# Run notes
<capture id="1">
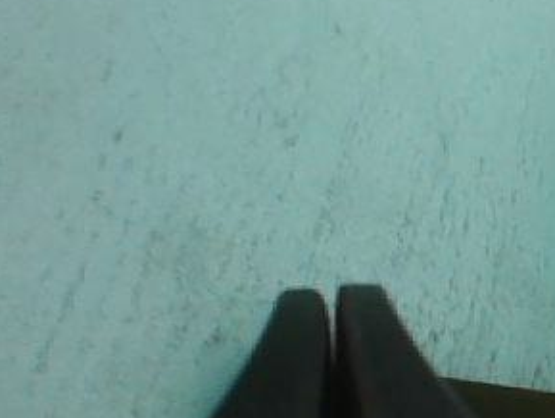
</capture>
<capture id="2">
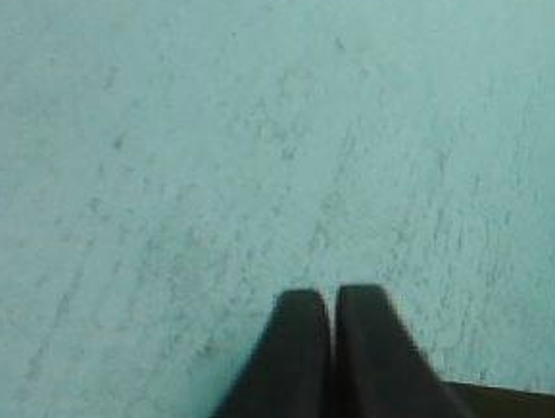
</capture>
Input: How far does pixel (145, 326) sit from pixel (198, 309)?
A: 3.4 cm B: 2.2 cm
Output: B
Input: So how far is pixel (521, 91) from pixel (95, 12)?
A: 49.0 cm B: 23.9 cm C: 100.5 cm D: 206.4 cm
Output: B
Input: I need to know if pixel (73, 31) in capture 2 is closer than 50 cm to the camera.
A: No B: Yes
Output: B
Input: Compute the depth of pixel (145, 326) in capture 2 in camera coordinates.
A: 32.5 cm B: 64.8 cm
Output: A
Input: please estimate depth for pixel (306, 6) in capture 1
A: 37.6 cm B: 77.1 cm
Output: A
